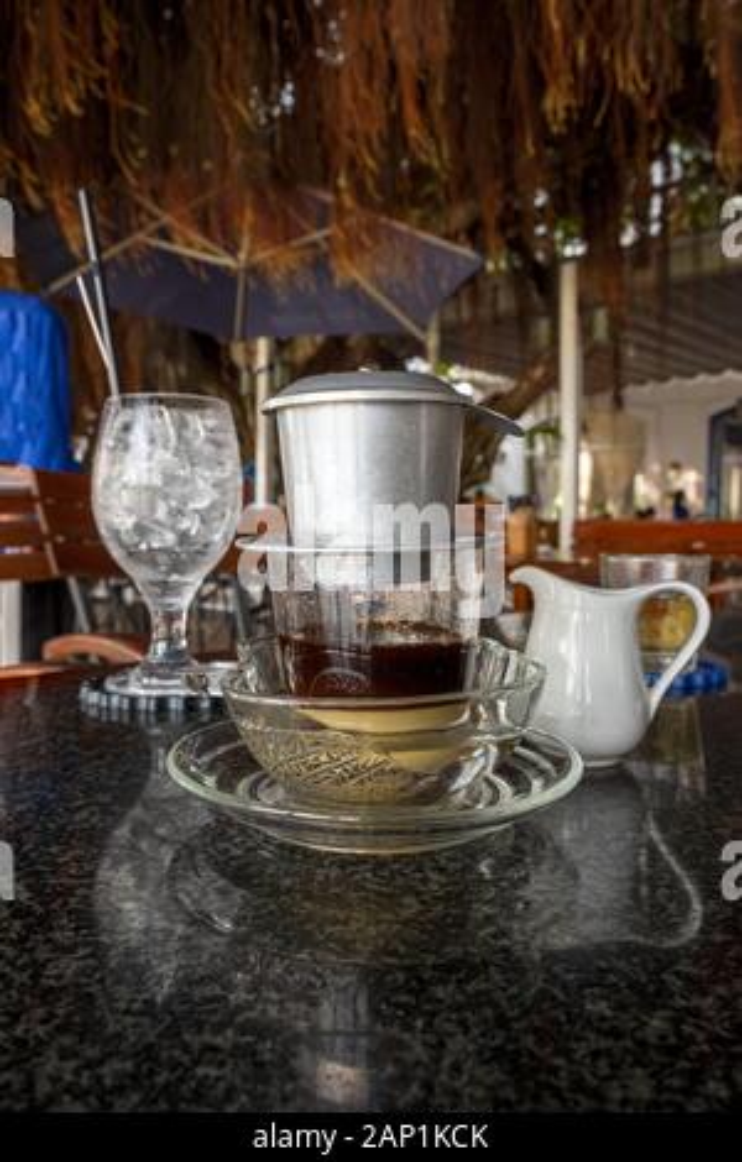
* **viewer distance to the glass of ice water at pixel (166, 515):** 24.8 inches
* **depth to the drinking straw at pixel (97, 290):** 26.9 inches
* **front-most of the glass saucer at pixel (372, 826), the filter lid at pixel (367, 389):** the glass saucer
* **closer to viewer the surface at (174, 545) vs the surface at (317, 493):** the surface at (317, 493)
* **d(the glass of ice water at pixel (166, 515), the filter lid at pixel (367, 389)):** 5.8 inches
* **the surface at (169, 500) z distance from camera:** 24.8 inches
